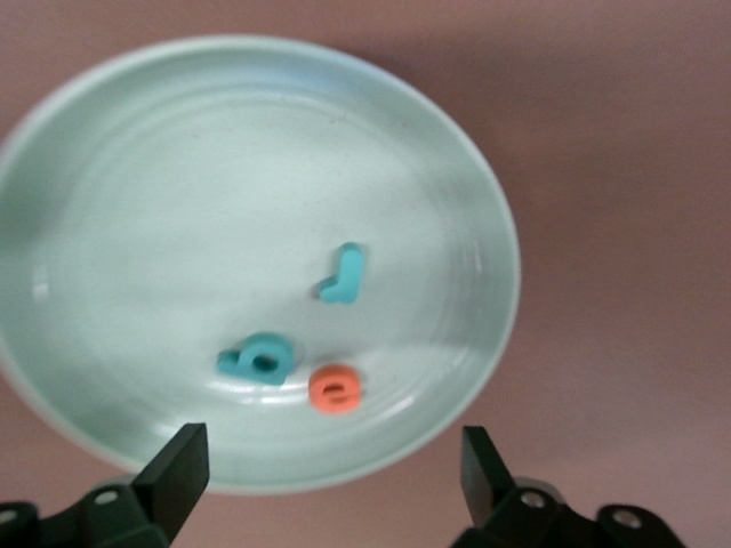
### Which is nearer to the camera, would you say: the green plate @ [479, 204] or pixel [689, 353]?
The green plate @ [479, 204] is closer to the camera.

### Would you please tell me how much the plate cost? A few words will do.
Sorry, the photo can't show that.

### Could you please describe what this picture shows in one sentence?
A pale green plate holding two teal letter-shaped pieces and one orange one sits on a pinkish-brown surface, with two black gripper fingers visible at the bottom of the view.

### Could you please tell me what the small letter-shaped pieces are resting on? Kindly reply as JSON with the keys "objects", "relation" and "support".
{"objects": "small letter-shaped pieces", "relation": "on", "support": "plate"}

